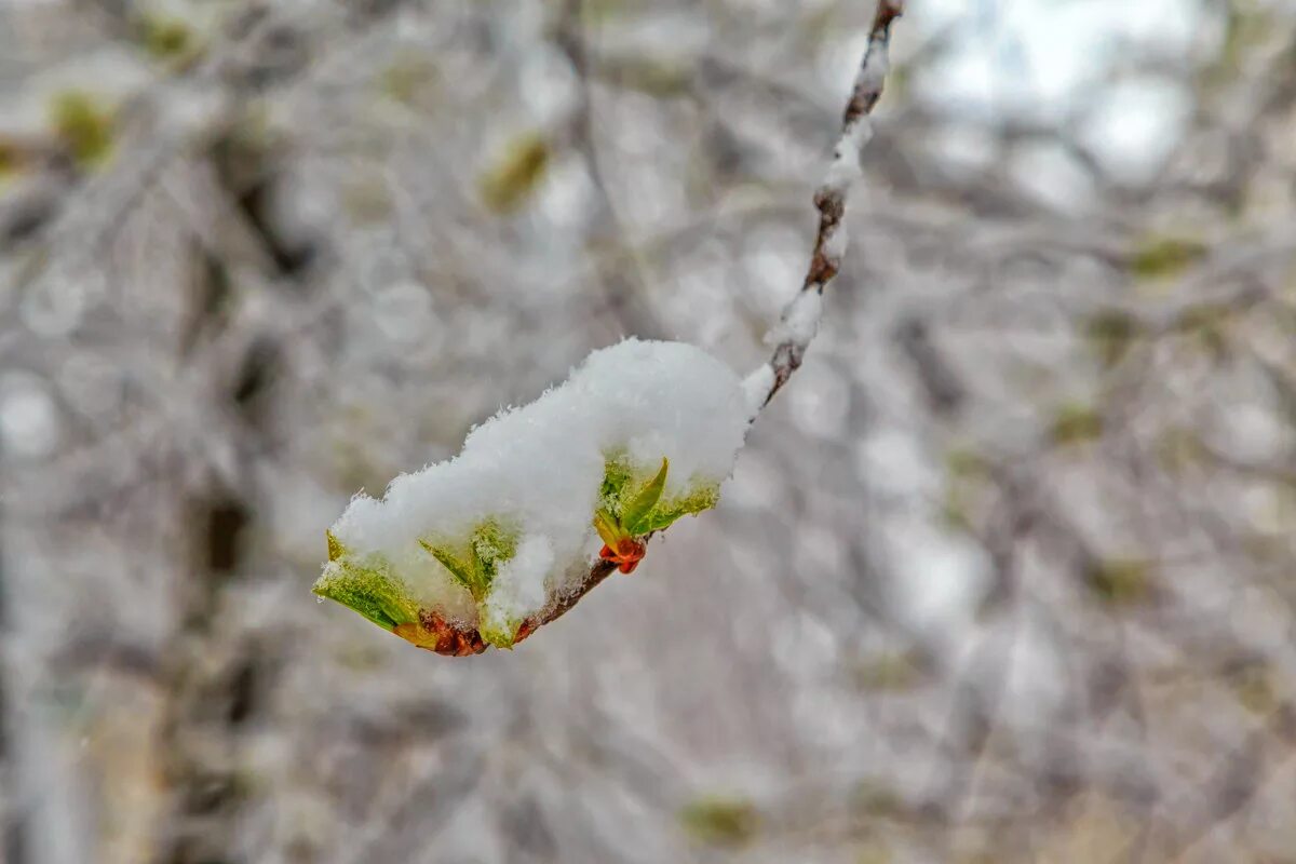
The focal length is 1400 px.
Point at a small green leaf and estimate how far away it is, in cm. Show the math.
Position in the image: (367, 592)
Opposite edges: (324, 572), (417, 616)
Size in pixels = sqrt((417 - 324)^2 + (616 - 572)^2) = 103 px
Physical size: about 1.2 cm
Depth = focal length * physical size / size in pixels = 1400 * 1.2 / 103 = 16.3 cm
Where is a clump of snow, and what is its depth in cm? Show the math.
Position in the image: (540, 491)
Opposite edges: (346, 604), (734, 378)
Size in pixels = sqrt((734 - 346)^2 + (604 - 378)^2) = 449 px
Physical size: about 5.1 cm
Depth = focal length * physical size / size in pixels = 1400 * 5.1 / 449 = 15.9 cm
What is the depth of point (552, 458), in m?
0.16
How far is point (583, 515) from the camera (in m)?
0.16
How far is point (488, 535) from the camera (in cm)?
15.6
